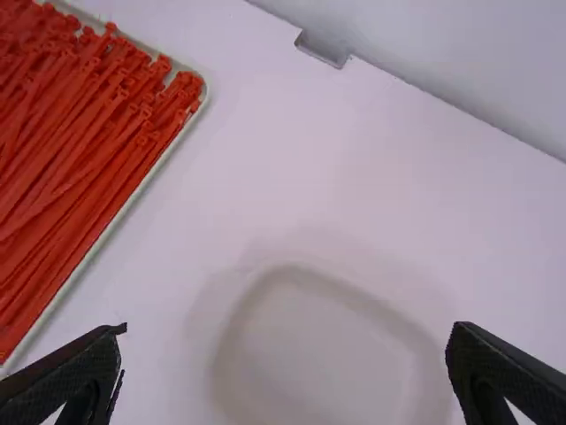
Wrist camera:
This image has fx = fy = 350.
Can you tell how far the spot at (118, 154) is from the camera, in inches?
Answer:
12.5in
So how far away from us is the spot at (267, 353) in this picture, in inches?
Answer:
11.3in
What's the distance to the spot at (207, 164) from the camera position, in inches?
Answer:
13.4in
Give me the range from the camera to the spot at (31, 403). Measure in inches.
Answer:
2.5in
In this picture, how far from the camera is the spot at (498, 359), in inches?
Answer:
2.9in
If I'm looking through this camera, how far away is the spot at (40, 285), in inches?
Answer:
10.8in
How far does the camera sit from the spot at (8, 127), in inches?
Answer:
12.0in
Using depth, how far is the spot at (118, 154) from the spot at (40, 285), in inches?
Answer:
5.0in
